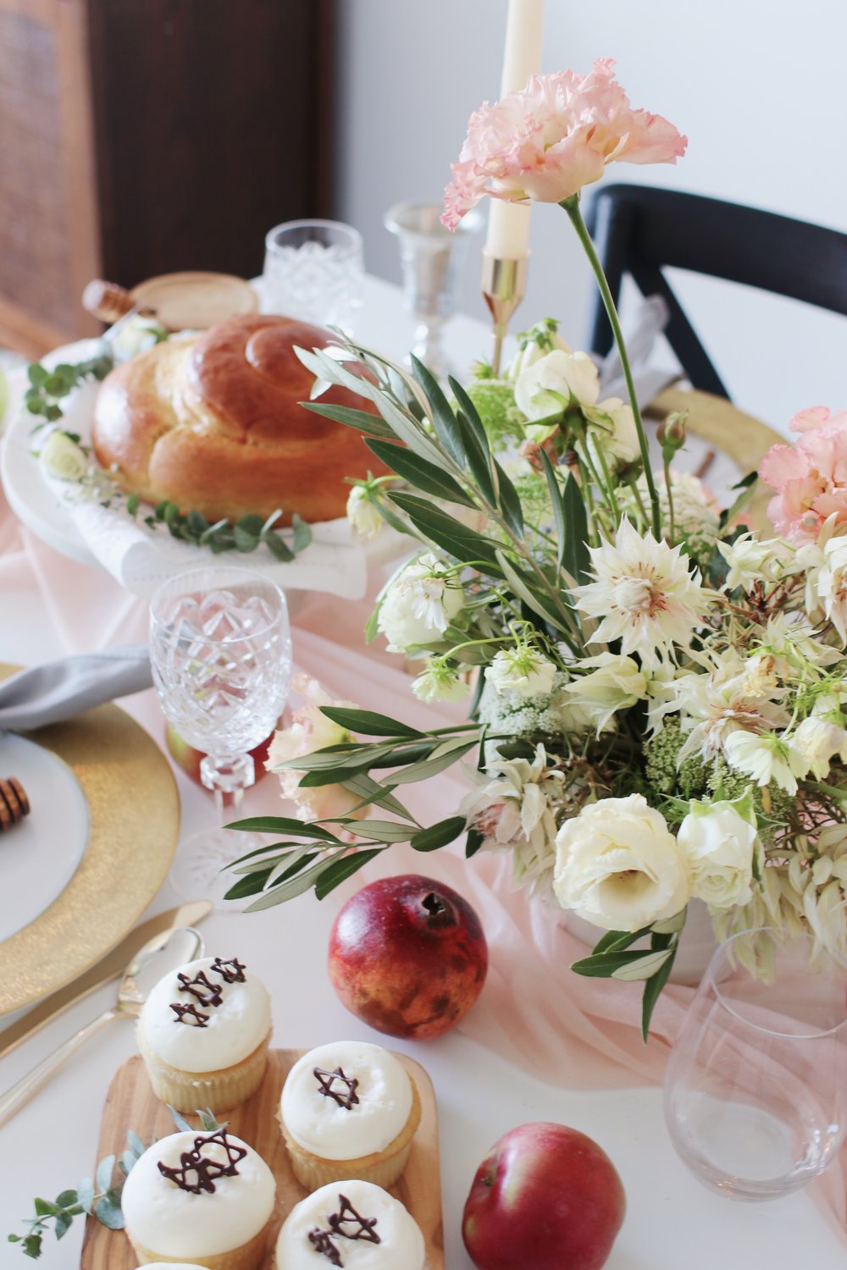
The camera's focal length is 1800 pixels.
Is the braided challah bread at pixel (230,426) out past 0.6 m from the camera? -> yes
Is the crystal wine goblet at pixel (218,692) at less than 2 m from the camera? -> yes
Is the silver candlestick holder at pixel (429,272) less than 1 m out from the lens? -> no
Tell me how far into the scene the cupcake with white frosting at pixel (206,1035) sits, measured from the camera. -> 0.817 m
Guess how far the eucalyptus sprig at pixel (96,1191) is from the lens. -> 0.791 m
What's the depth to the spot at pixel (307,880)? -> 0.789 m
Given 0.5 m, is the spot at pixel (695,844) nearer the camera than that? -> no
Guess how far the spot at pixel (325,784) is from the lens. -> 0.808 m
